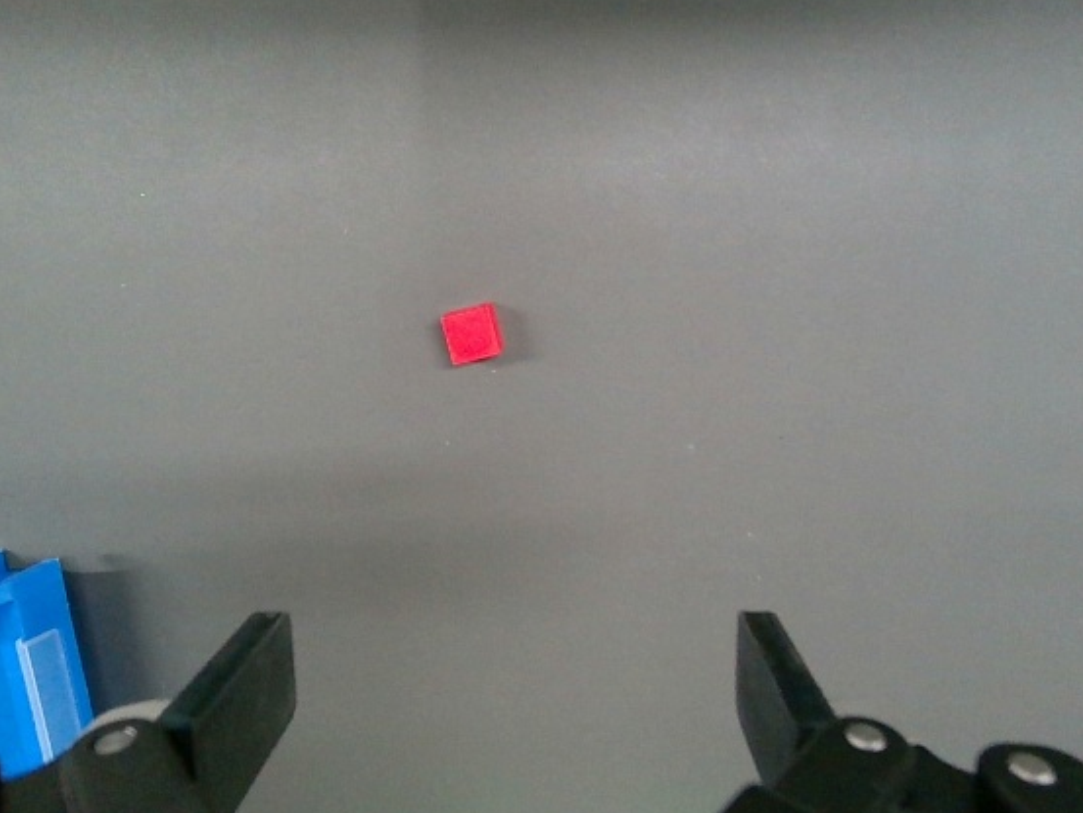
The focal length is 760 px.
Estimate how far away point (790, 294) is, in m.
0.57
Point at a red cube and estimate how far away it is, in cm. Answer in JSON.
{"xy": [472, 332], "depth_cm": 56.7}
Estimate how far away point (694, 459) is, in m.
0.59
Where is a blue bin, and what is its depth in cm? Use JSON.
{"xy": [2, 684], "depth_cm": 60.1}
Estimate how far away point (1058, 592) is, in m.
0.60
